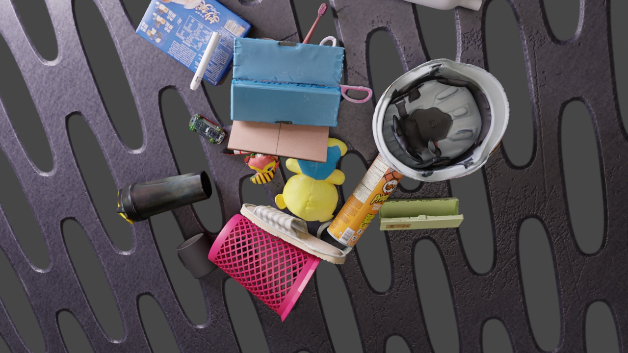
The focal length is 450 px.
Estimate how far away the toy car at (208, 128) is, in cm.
105.1
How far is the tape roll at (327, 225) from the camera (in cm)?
110.6
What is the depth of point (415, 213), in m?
1.016
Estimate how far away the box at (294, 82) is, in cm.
94.0
